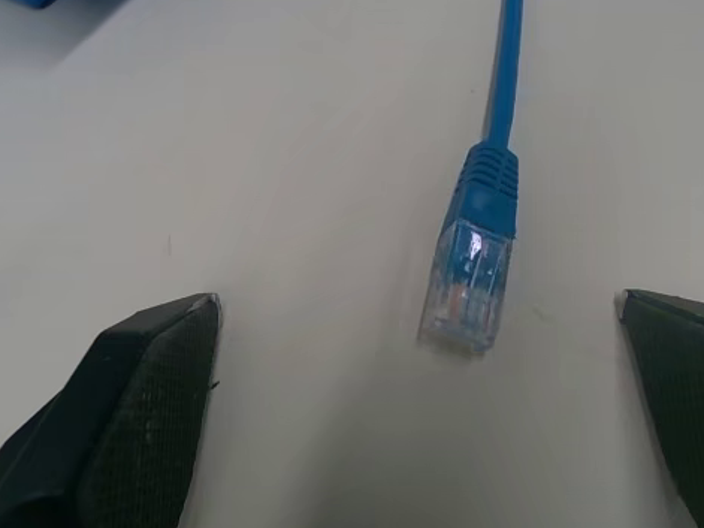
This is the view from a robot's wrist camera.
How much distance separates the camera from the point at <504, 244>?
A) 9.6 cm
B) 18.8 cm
A
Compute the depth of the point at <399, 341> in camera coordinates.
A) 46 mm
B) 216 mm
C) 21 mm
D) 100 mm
D
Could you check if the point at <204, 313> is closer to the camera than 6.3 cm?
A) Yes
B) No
B
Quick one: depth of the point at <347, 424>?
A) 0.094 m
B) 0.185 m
A
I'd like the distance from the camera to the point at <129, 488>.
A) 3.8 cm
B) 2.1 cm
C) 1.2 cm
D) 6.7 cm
D
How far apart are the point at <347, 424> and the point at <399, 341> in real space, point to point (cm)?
1.6 cm
